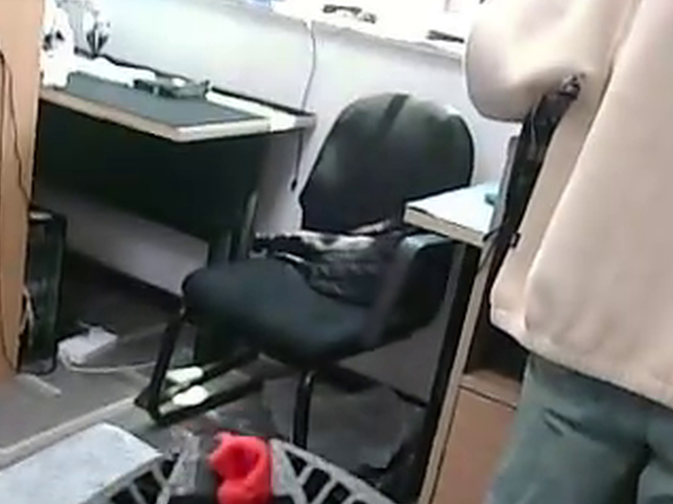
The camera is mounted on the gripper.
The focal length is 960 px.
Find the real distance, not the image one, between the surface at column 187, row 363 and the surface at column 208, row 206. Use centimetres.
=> Looks like 40 cm.
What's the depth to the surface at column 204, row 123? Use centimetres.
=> It's about 218 cm away.
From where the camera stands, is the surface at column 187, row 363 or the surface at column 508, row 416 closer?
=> The surface at column 508, row 416, I think.
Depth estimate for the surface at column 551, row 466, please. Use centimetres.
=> 113 cm.
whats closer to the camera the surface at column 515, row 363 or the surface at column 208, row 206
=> The surface at column 515, row 363, by the look of it.
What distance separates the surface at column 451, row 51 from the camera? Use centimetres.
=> I'd say 230 cm.
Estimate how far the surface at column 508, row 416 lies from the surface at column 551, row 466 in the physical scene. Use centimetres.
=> About 20 cm.
